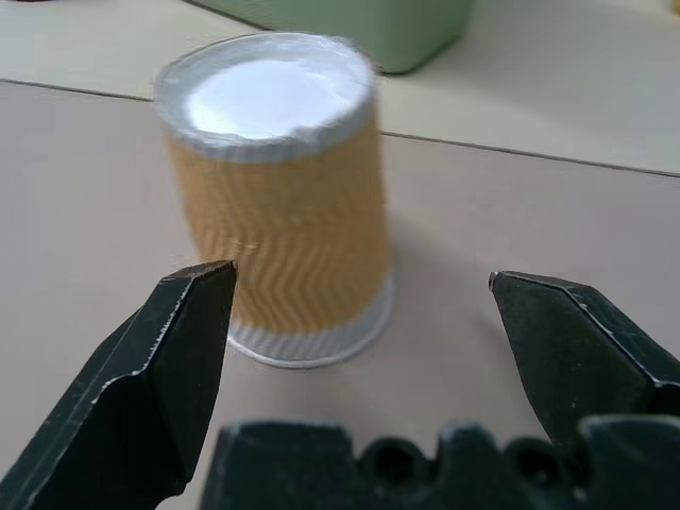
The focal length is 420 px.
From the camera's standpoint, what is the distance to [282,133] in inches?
3.74

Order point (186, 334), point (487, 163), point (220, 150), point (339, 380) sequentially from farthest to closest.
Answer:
point (487, 163) > point (339, 380) > point (220, 150) > point (186, 334)

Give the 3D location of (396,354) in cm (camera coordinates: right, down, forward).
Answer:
(2.0, 3.2, 13.3)

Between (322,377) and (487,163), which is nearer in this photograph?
(322,377)

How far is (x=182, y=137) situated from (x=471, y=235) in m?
0.12

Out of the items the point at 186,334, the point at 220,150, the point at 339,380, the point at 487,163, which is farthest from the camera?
the point at 487,163

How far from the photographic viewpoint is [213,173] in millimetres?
99

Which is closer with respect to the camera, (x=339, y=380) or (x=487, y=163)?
(x=339, y=380)

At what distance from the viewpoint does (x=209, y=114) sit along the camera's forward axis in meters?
0.10

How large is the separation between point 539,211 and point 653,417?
133 millimetres

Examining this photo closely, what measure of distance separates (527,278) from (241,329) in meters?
0.08

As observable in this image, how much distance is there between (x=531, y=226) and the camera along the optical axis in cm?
17.1

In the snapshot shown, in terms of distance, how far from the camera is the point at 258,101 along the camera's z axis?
4.17 inches

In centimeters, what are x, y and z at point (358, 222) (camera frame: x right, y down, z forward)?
(0.7, -0.9, 11.5)

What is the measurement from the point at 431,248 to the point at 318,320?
6.0 cm

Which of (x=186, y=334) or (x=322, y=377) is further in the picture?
(x=322, y=377)

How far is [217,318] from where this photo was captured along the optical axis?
84mm

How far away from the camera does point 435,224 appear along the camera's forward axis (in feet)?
0.56

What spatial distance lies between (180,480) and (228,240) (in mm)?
59

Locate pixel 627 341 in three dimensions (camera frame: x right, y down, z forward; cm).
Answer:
(4.5, 1.3, 6.4)

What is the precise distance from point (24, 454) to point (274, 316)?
0.07m

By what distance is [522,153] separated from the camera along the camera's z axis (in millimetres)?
205

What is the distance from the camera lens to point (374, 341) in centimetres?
13.7
